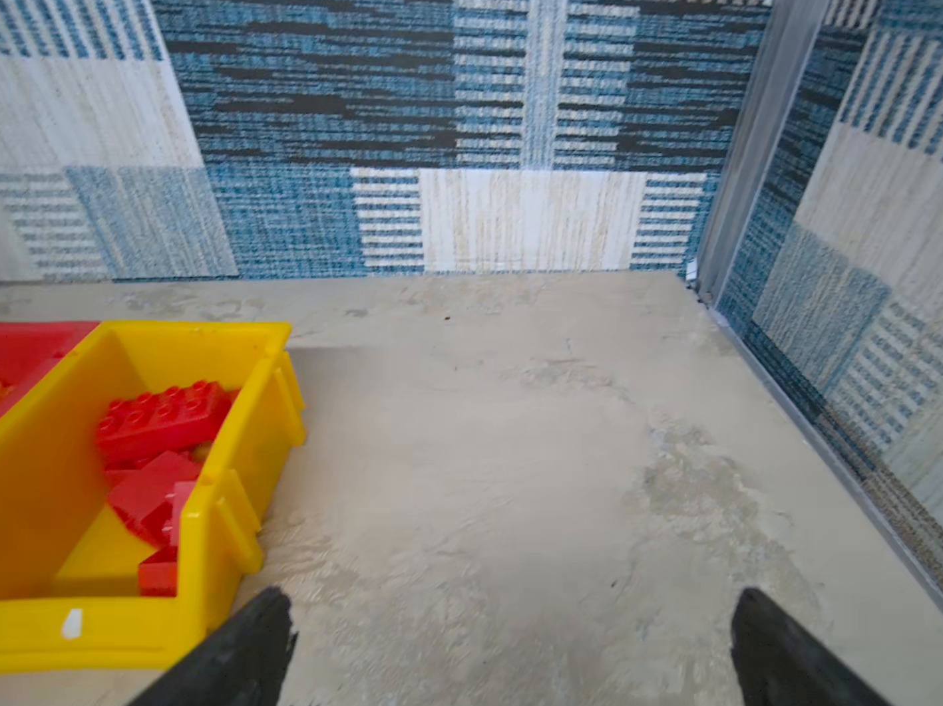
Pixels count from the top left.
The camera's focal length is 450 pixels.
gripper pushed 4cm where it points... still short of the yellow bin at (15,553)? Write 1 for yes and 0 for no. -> 1
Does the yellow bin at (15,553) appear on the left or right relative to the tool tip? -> left
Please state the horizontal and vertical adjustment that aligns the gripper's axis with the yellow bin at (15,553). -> 24.3cm to the left / 8.8cm down
